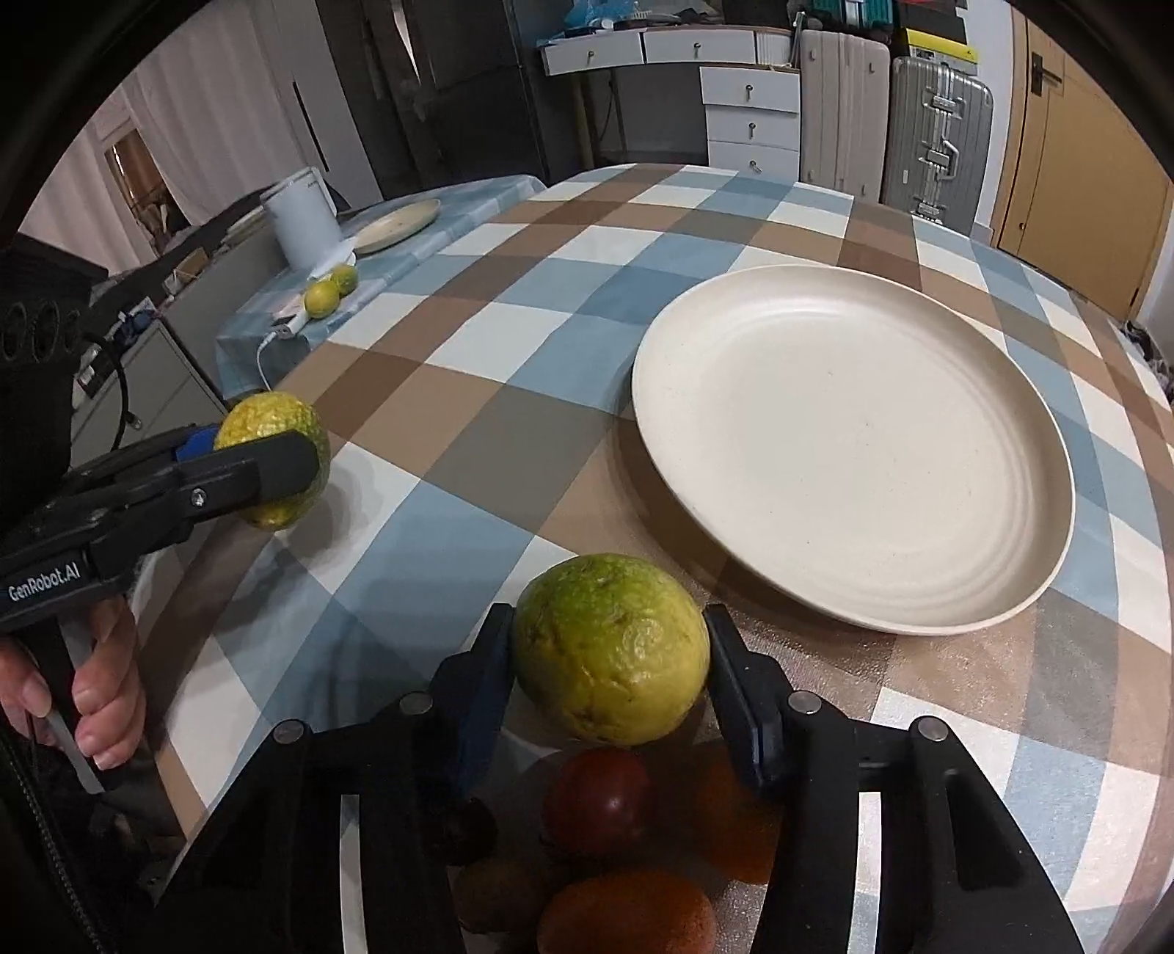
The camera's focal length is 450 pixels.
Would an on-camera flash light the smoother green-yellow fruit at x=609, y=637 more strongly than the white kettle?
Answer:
Yes.
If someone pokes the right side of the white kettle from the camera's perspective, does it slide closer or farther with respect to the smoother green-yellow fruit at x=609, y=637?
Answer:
Farther.
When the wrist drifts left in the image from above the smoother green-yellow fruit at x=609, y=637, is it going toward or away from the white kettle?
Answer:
Toward.
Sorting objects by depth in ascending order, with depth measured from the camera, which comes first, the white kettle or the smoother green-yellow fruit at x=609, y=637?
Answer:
The smoother green-yellow fruit.
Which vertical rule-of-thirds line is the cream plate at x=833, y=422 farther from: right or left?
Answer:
Left.
